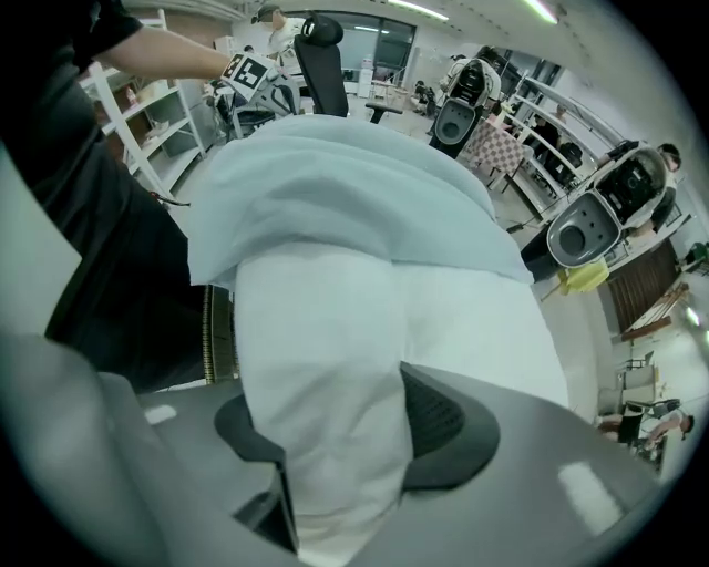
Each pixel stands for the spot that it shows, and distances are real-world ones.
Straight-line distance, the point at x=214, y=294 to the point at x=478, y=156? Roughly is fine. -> 2.44 m.
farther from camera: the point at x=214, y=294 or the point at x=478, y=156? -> The point at x=478, y=156.
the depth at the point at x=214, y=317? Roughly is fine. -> 0.22 m.
